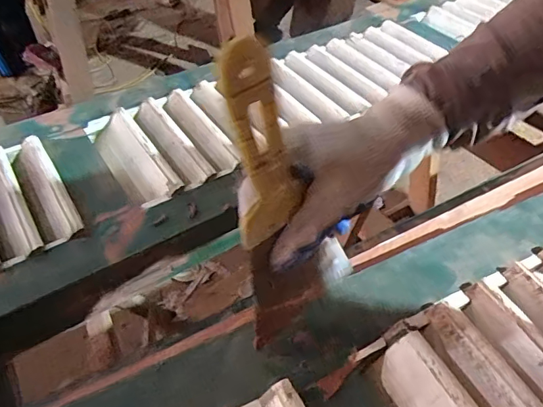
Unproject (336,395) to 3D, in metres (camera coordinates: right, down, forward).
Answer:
(0.044, 0.128, 0.315)

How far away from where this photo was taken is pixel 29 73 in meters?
1.825

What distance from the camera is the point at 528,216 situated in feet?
1.429

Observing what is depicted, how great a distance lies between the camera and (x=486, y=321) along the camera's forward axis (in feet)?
1.167

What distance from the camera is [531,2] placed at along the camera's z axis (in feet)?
1.099

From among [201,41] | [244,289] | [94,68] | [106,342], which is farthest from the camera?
[201,41]

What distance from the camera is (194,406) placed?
309 mm

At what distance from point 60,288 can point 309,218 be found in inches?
10.14

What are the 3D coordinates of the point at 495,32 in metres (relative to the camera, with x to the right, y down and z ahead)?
(0.158, -0.121, 0.333)

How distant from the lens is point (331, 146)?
30.2 centimetres

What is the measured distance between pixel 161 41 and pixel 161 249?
1.817 meters

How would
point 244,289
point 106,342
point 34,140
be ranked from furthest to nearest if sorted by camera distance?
point 244,289, point 106,342, point 34,140

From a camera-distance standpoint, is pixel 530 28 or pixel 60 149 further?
pixel 60 149

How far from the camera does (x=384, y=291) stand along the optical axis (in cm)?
37.6

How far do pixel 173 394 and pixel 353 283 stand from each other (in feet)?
0.521

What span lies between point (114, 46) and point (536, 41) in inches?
76.01

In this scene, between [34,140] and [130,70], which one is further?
[130,70]

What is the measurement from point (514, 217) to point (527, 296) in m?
0.089

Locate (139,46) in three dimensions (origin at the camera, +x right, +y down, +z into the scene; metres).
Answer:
(-0.560, -0.669, 2.011)

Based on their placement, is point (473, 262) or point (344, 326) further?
point (473, 262)

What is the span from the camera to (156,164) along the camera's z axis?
0.538 m

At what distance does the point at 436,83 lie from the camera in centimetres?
31.7

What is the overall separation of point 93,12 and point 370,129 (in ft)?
6.916
